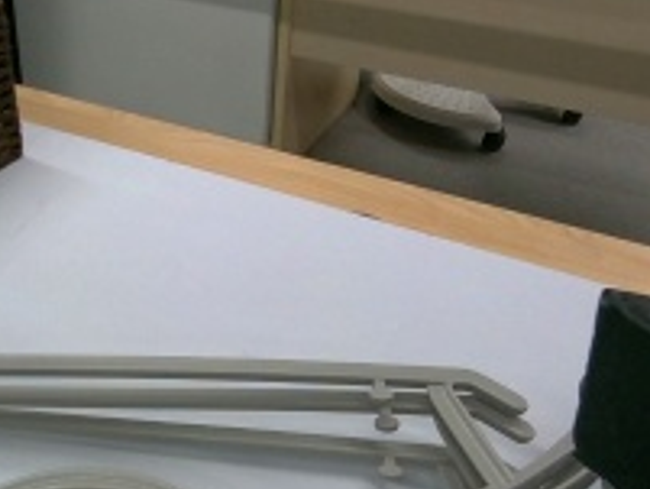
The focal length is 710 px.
> I'd like the distance from the camera to pixel (x=528, y=147). Use m. Return JSON.
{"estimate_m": 2.0}
> please estimate depth for pixel (x=586, y=160)
Use m. Return JSON.
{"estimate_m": 2.0}
> In three-dimensional space, how far apart are pixel (x=499, y=477) and pixel (x=305, y=221)? Use m. Return JSON.
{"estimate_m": 0.2}
> I need to know: is pixel (x=499, y=477) nearer the camera than pixel (x=305, y=221) is? Return JSON.
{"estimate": true}
> What's the distance to pixel (x=289, y=98) from the camera position? Use m. Return JSON.
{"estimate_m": 1.7}
